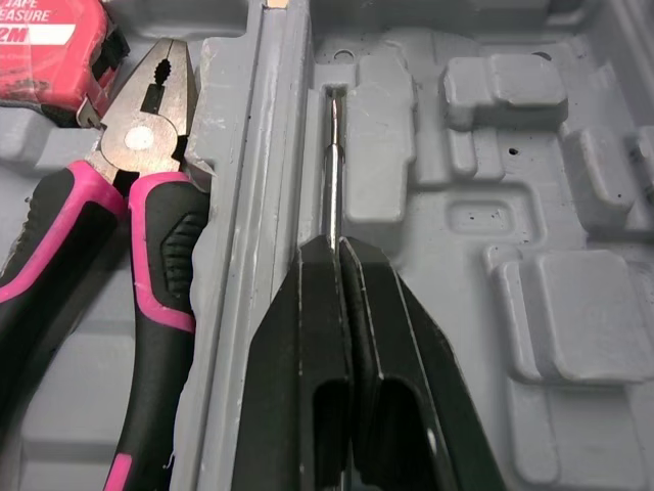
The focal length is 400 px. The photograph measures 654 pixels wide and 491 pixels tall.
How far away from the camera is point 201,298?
93 mm

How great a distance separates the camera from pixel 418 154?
0.403 feet

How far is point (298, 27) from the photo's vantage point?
123 millimetres

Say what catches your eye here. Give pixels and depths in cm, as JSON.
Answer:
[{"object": "thin metal shaft", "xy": [332, 163], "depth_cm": 11.3}, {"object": "tool case", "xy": [254, 185], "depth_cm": 10.5}, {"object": "pliers", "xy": [142, 133], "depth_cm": 11.4}, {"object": "tape measure", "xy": [47, 41], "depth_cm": 12.3}]

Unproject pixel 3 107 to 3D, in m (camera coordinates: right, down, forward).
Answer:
(-0.097, -0.041, 0.118)

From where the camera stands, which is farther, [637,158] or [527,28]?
[527,28]

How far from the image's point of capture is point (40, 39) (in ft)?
0.405

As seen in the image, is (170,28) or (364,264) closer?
(364,264)

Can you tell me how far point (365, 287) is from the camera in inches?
2.89

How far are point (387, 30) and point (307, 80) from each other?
4.8 cm

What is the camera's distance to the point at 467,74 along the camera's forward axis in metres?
0.118

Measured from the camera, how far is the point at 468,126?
4.72 inches

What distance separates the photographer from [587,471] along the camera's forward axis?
88mm

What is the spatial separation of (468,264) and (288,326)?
0.065 metres

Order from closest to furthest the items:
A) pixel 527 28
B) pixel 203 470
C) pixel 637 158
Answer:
1. pixel 203 470
2. pixel 637 158
3. pixel 527 28

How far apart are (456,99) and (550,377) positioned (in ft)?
0.255

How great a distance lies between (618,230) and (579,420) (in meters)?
0.052

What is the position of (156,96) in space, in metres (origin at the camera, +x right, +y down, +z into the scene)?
(-0.051, -0.045, 0.120)
